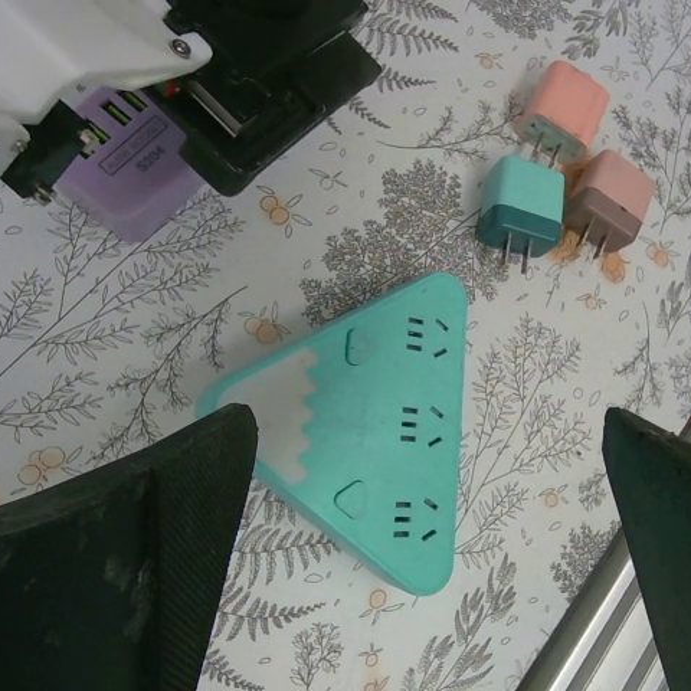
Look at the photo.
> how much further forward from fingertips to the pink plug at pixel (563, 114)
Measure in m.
0.227
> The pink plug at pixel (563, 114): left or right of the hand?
right
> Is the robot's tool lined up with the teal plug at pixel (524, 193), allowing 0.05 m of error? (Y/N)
N
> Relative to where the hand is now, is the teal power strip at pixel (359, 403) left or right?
left
